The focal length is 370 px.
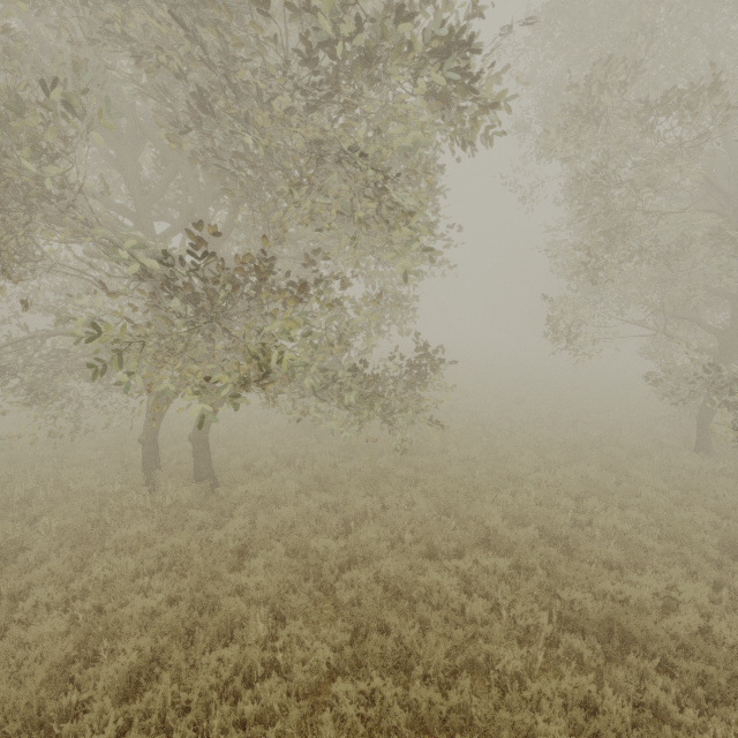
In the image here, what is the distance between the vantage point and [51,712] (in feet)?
14.0

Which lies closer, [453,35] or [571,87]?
[453,35]

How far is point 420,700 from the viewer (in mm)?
4320

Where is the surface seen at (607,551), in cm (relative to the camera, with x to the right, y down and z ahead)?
(464, 356, 720)

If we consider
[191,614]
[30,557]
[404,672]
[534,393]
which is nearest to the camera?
[404,672]

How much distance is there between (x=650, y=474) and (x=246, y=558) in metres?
11.5

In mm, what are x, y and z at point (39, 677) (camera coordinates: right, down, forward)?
(-3841, 3598, 4305)

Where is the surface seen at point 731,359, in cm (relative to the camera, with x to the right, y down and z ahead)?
(1179, -32, 1200)

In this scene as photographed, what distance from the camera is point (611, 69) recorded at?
7973 mm

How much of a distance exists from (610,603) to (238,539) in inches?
270

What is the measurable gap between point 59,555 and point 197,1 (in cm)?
937

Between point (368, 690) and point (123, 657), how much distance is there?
3.08m

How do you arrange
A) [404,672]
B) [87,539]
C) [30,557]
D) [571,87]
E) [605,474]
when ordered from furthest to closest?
[605,474] → [571,87] → [87,539] → [30,557] → [404,672]

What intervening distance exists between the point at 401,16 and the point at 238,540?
8.77 meters

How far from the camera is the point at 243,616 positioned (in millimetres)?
5535

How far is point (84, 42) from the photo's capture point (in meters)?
7.80

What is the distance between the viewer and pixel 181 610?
5484mm

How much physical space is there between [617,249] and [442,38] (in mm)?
7850

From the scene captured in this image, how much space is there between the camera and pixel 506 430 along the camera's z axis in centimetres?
1505

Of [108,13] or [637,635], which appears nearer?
[108,13]

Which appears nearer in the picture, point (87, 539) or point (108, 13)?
point (108, 13)

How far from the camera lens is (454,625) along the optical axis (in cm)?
551
